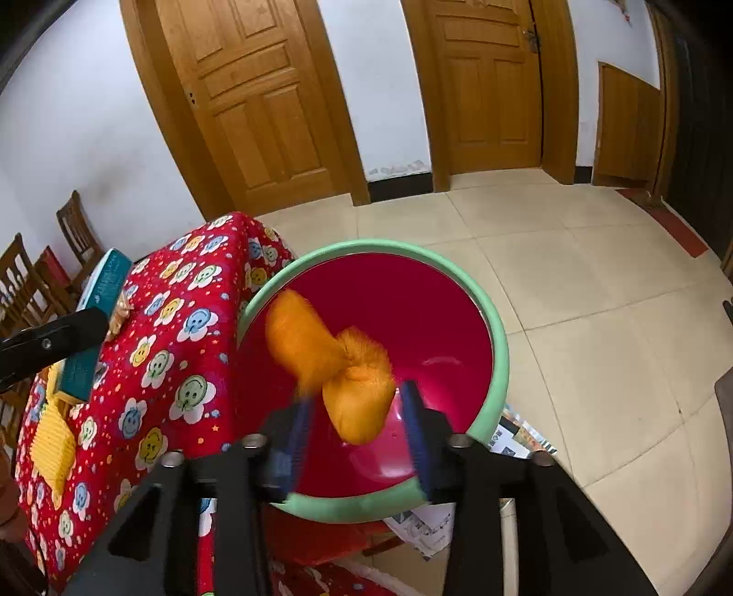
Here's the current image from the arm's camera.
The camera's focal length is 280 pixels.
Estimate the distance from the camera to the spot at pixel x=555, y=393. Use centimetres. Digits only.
60.7
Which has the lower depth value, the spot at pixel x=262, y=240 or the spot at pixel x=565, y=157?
spot at pixel x=262, y=240
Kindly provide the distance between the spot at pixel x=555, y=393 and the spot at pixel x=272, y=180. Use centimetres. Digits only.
172.6
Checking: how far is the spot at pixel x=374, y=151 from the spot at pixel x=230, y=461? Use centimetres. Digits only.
145.9
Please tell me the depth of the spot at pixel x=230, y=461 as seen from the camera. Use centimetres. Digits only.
6.5
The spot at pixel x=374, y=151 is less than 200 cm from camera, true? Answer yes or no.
yes
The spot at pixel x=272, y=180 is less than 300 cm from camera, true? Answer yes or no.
yes
